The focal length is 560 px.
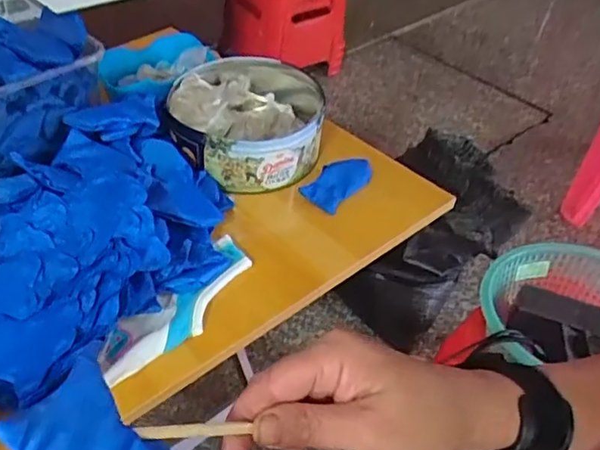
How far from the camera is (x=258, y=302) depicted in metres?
0.588

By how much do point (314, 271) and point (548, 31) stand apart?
1939mm

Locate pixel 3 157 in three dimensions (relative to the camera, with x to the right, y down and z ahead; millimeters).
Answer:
(-325, -75, 589)

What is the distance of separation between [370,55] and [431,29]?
0.721 feet

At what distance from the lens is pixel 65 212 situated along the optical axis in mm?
524

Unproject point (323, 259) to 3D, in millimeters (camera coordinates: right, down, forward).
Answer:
(23, 38, 603)

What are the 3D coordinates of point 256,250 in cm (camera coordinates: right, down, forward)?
(-4.8, 2.8, 60.6)

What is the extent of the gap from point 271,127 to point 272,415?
510mm

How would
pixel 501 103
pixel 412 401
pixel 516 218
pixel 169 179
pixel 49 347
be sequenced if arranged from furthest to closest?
pixel 501 103 > pixel 516 218 > pixel 169 179 > pixel 49 347 > pixel 412 401

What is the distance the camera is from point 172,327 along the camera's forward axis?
51.2 centimetres

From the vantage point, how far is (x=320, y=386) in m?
0.288

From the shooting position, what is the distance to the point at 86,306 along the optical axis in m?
0.463

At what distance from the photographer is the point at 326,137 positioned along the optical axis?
2.431 feet

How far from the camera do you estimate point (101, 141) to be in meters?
0.618

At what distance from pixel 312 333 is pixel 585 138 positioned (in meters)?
0.939

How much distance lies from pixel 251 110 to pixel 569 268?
0.486m

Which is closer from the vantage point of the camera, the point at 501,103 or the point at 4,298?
the point at 4,298

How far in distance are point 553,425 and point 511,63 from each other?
1795 millimetres

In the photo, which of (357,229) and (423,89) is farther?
(423,89)

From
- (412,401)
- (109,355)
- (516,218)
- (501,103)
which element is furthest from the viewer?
(501,103)

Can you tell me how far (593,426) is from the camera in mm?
327

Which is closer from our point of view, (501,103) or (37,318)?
(37,318)

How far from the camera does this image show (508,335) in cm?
71.8
